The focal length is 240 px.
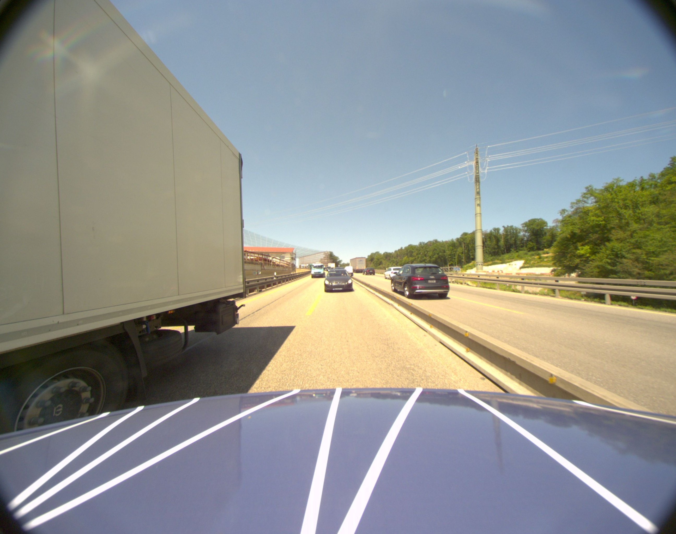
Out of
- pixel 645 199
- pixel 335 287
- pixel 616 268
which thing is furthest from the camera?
pixel 645 199

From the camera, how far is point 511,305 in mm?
9498

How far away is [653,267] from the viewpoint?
3204 cm

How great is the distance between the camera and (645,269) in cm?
3590

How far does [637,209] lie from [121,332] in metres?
66.5

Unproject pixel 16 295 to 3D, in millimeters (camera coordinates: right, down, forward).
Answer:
(-2011, 157, 1481)

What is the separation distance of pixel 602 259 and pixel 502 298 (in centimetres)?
4804

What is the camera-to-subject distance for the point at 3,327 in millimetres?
1412

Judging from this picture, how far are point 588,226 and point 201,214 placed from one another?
7610cm

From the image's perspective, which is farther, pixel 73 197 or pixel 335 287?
pixel 335 287

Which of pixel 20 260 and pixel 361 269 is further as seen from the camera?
pixel 361 269

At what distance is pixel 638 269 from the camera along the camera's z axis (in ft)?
117

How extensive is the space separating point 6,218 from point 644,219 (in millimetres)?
71122

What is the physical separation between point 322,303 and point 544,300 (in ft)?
32.1

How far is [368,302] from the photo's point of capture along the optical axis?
10.9 metres

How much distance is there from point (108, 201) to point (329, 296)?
38.7 feet

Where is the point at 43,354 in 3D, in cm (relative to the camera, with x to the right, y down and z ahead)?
(-196, 56, 157)

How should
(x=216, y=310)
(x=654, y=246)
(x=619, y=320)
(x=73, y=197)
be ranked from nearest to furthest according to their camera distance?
1. (x=73, y=197)
2. (x=216, y=310)
3. (x=619, y=320)
4. (x=654, y=246)

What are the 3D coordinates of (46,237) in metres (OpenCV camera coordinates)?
(-2.02, -0.22, 1.64)

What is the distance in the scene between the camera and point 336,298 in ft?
42.2

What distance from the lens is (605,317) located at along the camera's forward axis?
23.1 ft

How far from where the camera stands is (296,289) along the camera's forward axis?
1873 centimetres

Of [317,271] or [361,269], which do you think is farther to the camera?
[361,269]
